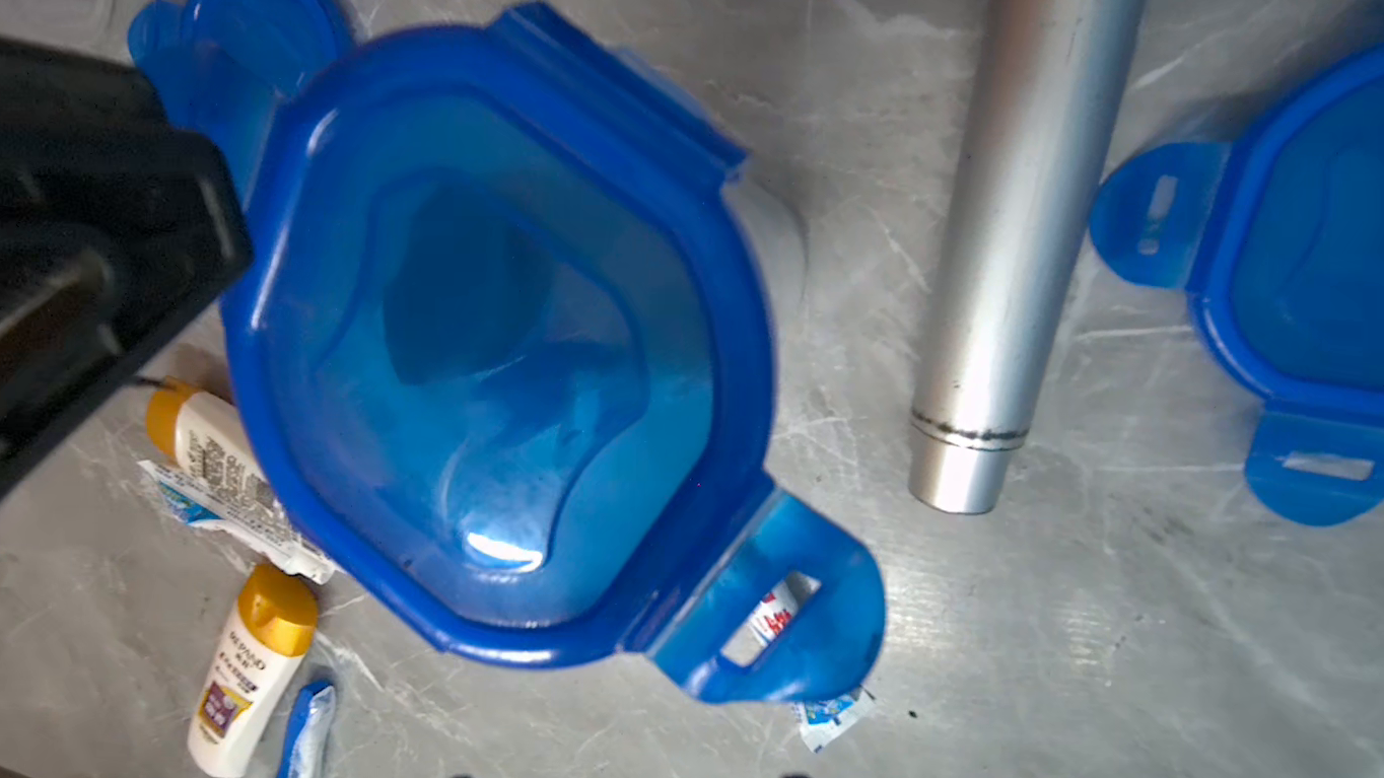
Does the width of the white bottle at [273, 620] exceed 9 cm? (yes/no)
no

